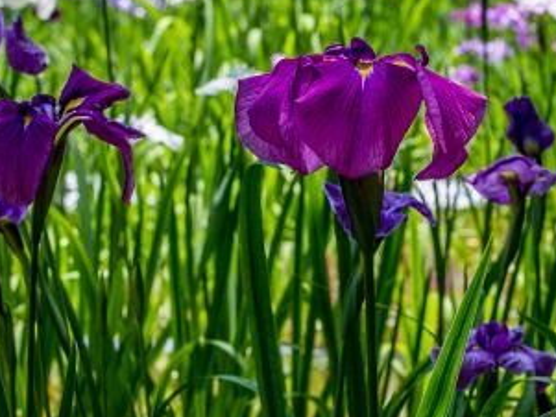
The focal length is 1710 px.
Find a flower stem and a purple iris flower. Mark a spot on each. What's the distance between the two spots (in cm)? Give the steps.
Flower stem: at (104, 2), depth: about 162.0 cm
Purple iris flower: at (355, 111), depth: about 102.1 cm
Offset in the image plane: about 26.9 cm
Depth offset = 162.0 - 102.1 = 59.9 cm
Straight-line distance = sqrt(offset in the image plane^2 + depth offset^2) = sqrt(26.9^2 + 59.9^2) = 65.7 cm
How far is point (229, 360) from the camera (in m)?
1.550
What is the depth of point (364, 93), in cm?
102.5
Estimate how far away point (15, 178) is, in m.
1.089
